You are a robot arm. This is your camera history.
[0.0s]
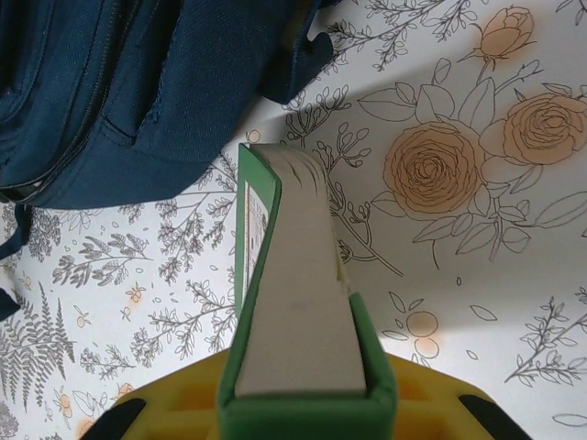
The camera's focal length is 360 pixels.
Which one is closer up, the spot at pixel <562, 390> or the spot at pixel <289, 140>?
The spot at pixel <562, 390>
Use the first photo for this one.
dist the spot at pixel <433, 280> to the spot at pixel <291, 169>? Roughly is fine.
8 cm
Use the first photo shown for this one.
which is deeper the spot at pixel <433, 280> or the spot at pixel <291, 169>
The spot at pixel <433, 280>
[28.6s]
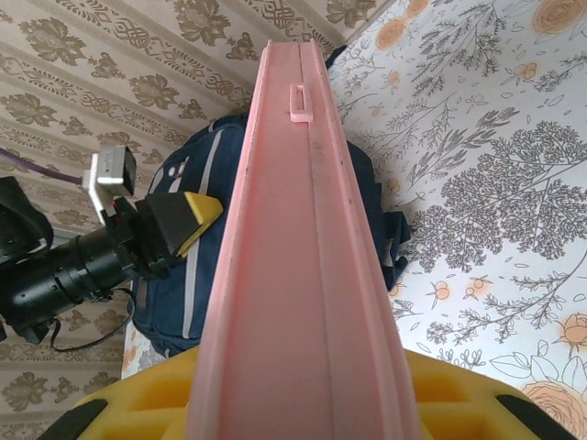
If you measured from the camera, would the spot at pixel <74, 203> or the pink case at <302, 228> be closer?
The pink case at <302, 228>
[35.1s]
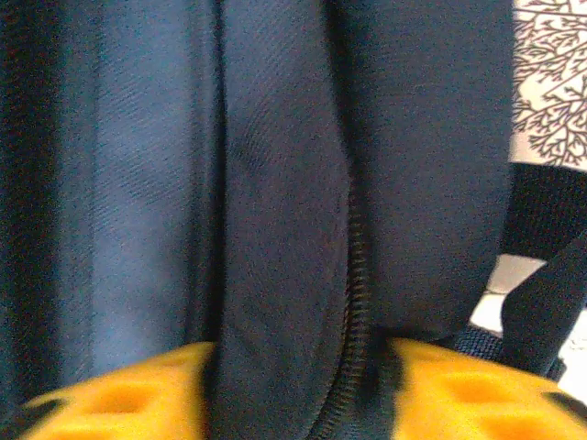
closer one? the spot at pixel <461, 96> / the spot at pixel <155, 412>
The spot at pixel <155, 412>
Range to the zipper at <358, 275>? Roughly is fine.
8 cm
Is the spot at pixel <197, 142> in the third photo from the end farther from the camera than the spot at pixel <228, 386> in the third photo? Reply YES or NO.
YES
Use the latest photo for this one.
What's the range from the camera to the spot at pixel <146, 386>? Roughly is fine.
7 cm
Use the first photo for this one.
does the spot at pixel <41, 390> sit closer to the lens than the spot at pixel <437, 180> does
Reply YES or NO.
NO
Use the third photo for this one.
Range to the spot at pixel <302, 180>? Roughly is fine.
8 cm
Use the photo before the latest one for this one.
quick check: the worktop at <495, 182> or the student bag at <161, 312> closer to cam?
The worktop
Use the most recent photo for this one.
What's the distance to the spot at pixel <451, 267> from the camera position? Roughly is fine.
9 cm
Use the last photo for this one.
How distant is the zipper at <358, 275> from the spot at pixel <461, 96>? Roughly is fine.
5 cm
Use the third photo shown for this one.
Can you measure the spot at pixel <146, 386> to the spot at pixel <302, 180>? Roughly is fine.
5 cm
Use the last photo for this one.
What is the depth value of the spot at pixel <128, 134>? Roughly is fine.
9 cm
